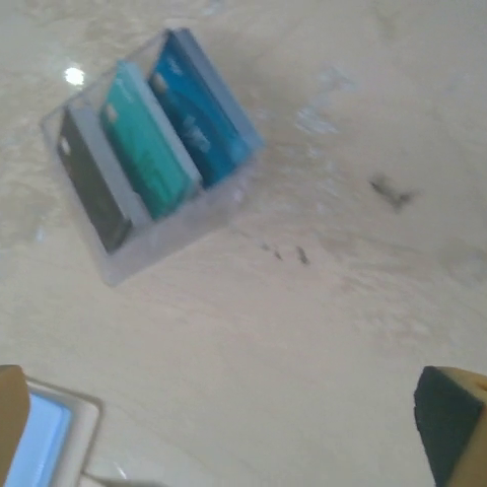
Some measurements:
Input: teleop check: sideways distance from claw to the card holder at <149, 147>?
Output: 0.043 meters left.
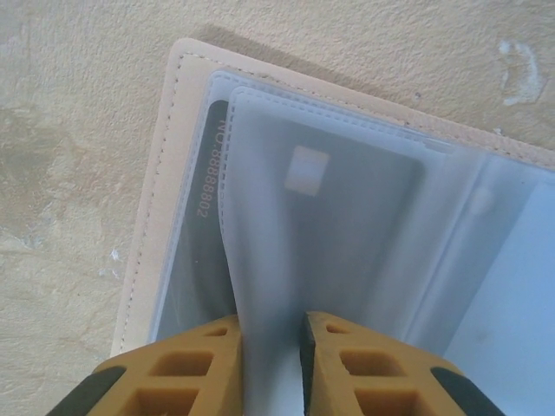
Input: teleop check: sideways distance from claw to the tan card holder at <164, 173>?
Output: 0.033 meters left.
